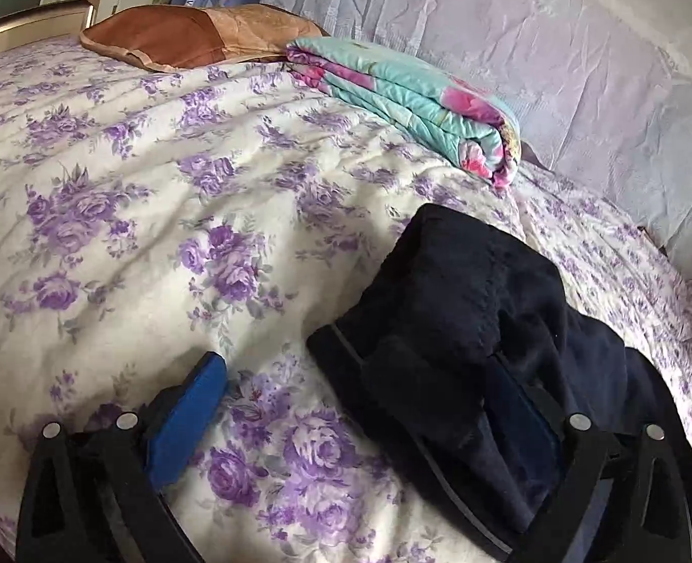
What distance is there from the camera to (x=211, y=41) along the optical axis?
33.3 centimetres

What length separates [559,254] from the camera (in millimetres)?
400

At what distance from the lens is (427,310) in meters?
0.117

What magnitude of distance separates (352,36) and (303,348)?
916 mm

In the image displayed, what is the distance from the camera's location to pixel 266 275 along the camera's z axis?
141 millimetres

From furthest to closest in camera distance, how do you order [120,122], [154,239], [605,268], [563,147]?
[563,147] → [605,268] → [120,122] → [154,239]

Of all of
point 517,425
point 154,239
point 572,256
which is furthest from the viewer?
point 572,256

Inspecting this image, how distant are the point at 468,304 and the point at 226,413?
10.2 cm

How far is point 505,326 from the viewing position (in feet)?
0.394

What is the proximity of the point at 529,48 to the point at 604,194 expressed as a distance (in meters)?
0.441

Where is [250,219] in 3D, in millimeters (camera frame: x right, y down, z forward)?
(-51, -33, 159)

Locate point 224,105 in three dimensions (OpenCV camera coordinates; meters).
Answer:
(-0.127, -0.179, 0.267)

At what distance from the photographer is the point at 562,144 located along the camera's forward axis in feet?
2.080

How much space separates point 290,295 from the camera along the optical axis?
14.2cm

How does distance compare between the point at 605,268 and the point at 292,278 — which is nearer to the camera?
the point at 292,278

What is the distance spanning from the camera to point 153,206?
0.137 meters

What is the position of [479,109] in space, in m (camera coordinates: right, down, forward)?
(0.199, -0.255, 0.382)

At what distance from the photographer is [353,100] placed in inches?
17.44

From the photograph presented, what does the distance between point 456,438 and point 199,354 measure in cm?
9.4

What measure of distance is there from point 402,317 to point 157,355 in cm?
9.2

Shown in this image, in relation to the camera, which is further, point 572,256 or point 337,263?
point 572,256

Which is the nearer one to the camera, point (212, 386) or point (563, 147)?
point (212, 386)

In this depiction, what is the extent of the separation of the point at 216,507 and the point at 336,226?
16.6 cm
